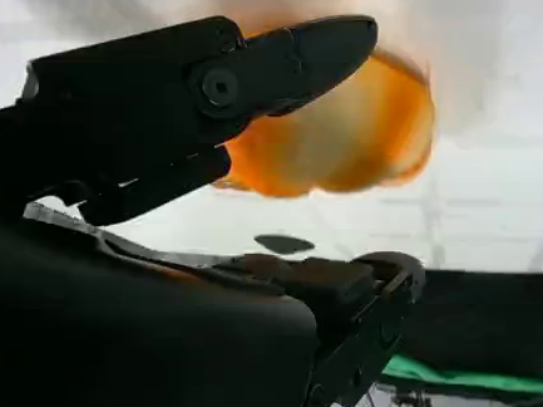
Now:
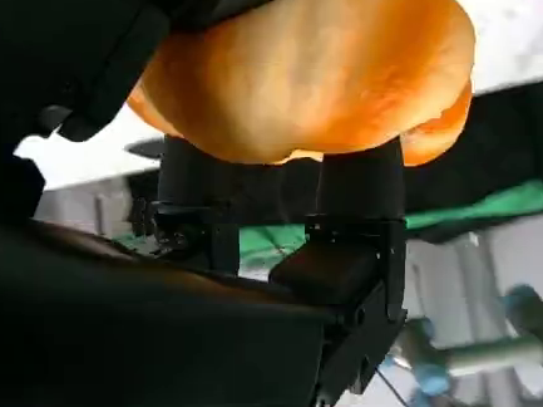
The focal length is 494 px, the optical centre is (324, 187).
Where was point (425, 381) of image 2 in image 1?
out of view
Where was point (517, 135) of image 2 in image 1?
out of view
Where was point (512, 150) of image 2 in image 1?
out of view
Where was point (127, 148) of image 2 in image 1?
[256, 238]
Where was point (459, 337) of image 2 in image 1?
out of view
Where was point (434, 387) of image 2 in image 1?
out of view
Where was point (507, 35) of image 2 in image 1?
out of view
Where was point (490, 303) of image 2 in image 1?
out of view
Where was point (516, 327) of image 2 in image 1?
out of view
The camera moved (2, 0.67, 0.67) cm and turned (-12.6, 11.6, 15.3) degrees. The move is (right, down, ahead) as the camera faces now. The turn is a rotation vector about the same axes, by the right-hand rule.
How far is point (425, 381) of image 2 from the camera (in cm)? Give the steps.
Same point in image 1: out of view, so can't triangulate
Depth by eye ≈ 116.7 cm
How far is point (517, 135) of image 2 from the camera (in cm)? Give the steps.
Same point in image 1: out of view, so can't triangulate
Depth by eye ≈ 78.6 cm
